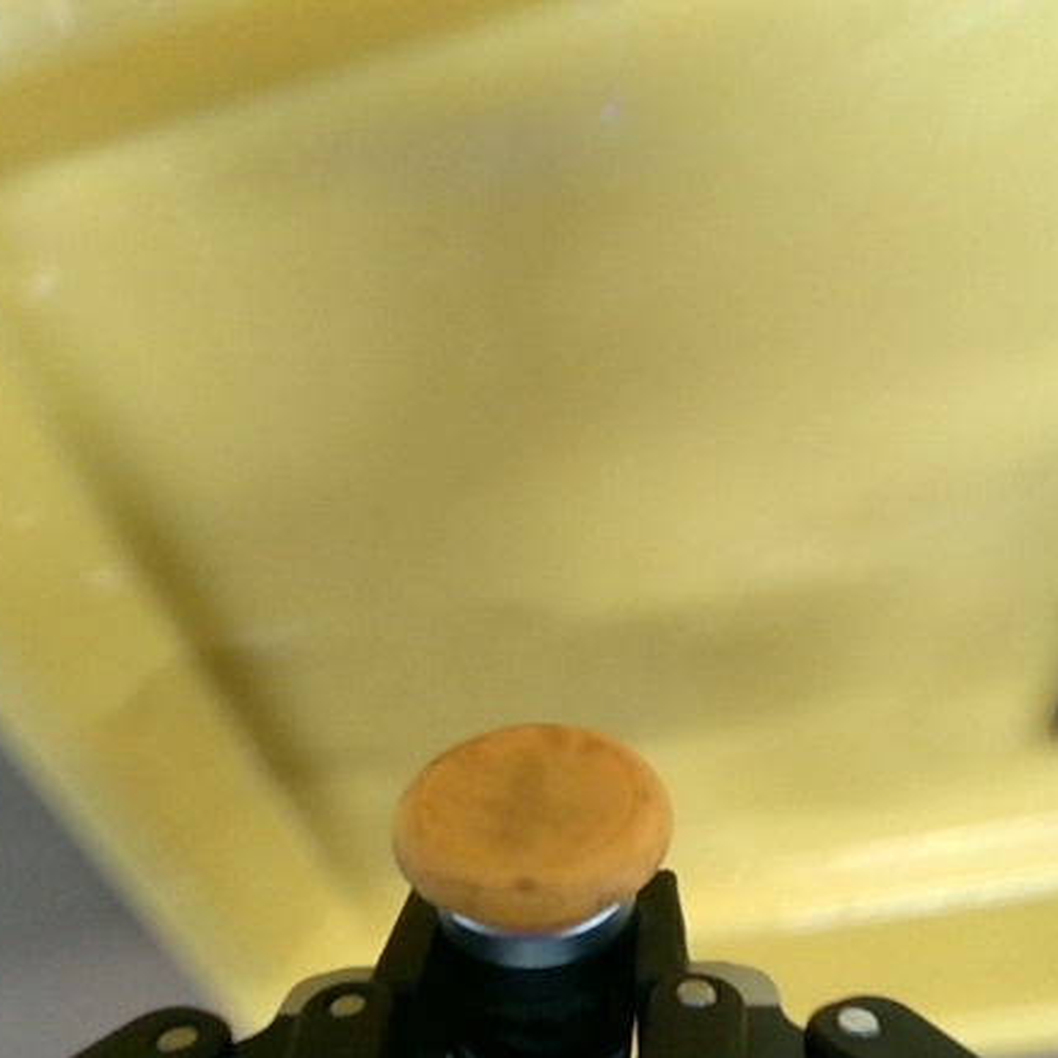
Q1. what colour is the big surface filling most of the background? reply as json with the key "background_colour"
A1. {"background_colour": "yellow"}

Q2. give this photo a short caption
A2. gripper with a round orange tip

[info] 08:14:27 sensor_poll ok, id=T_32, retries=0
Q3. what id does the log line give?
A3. the id in the log line is T_32.

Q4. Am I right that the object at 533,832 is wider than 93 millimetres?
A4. nope

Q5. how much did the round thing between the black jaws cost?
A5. i can't tell what it cost from a photo.

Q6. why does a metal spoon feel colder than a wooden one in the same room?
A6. metal conducts heat away from your hand faster than wood does.

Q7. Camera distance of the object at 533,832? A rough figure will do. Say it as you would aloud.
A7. one hundred twenty-six millimetres

